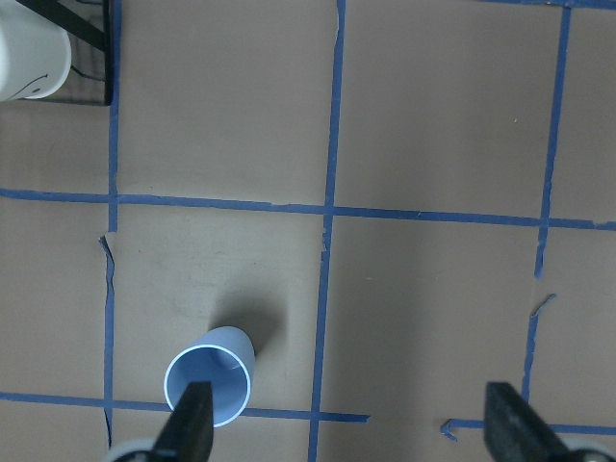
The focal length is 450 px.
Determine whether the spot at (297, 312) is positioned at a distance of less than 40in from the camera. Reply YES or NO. YES
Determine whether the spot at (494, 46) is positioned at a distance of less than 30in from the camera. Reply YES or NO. YES
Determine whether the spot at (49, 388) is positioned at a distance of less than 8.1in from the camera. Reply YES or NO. NO
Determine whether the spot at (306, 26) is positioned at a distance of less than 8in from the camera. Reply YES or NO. NO
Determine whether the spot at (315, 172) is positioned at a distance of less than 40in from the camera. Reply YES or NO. YES
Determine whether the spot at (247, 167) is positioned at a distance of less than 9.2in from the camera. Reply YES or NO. NO
